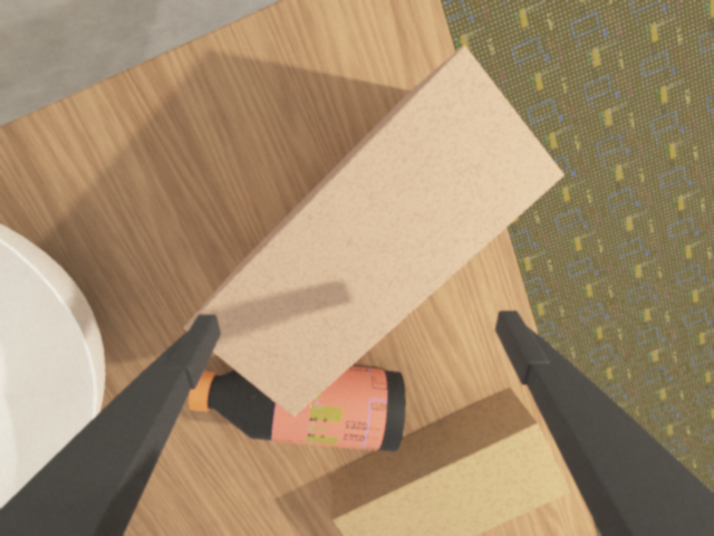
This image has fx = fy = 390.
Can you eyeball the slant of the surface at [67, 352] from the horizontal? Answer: ~0°
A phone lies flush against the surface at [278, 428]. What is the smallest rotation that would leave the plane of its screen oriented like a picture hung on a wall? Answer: ~83°
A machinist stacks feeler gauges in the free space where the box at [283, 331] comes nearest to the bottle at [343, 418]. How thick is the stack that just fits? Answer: ~0.8 in
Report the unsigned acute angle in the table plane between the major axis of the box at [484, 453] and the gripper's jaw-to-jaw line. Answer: ~27°
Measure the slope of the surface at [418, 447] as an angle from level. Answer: ~90°
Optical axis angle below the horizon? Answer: ~74°
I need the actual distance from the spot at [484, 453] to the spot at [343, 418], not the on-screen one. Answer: ~5.0 in
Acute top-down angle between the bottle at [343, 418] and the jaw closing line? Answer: ~10°
